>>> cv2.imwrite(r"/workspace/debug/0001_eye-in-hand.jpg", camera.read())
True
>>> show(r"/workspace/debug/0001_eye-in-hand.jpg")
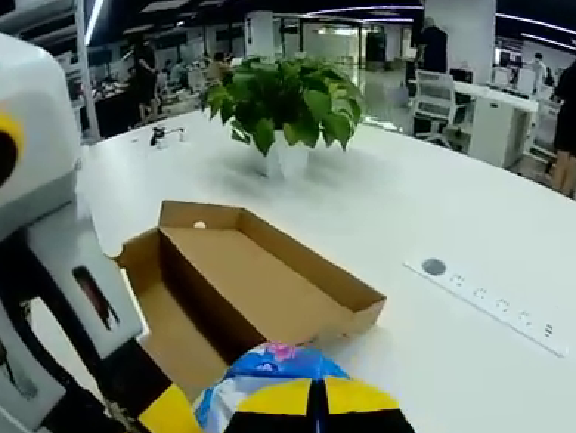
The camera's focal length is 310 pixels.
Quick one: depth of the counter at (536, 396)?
about 224 millimeters
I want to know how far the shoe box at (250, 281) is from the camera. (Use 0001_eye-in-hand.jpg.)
about 363 millimeters
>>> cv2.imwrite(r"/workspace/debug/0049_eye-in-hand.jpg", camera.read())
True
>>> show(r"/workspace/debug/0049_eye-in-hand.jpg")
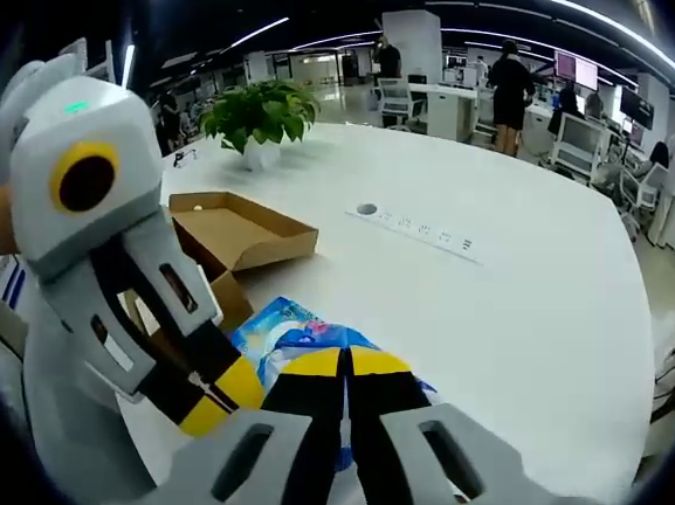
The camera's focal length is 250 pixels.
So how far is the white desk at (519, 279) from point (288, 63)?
about 6678 millimeters
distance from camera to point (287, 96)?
about 607 millimeters
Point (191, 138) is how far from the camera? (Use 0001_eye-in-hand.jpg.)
about 1192 millimeters
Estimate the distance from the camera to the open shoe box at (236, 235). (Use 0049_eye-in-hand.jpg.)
about 397 millimeters
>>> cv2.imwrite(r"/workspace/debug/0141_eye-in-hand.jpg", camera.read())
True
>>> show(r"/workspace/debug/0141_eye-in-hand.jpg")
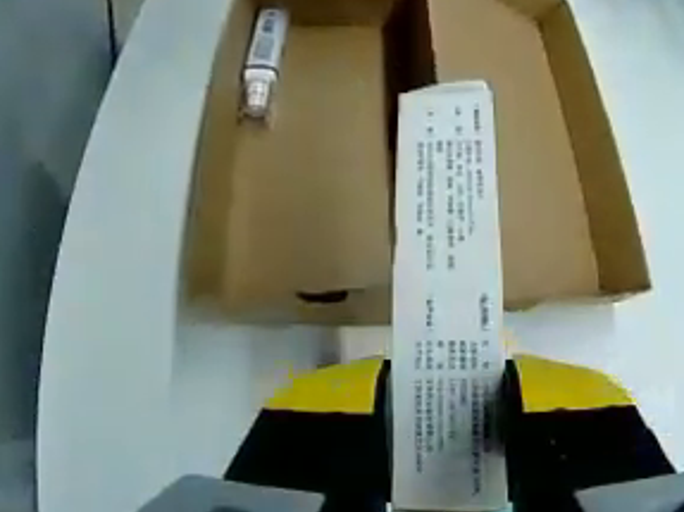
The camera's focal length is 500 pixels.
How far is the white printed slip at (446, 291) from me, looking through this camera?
about 122 millimeters
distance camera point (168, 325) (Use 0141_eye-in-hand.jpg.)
about 351 millimeters
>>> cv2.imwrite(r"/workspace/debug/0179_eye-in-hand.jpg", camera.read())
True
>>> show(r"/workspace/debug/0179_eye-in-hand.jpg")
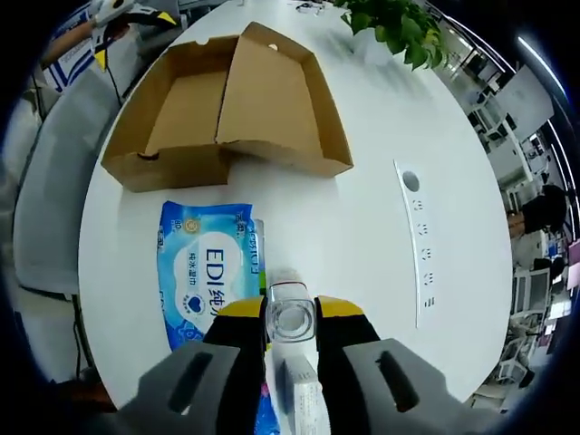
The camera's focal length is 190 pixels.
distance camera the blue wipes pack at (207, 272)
about 169 millimeters
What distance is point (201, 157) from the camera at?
about 170 millimeters
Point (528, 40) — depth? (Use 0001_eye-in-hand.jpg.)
about 3646 millimeters
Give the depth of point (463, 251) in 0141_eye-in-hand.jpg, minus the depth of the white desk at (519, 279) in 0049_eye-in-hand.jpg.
-187 millimeters
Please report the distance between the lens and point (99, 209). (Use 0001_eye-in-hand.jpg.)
about 723 millimeters
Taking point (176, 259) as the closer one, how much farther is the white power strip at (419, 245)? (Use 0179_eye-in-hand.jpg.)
about 85 millimeters
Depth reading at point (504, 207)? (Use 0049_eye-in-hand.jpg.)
about 452 millimeters
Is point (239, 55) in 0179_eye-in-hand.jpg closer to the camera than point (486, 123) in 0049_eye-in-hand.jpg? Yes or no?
yes
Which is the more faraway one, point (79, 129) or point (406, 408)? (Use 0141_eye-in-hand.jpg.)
point (79, 129)
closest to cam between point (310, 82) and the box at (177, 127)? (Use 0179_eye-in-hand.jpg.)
the box at (177, 127)
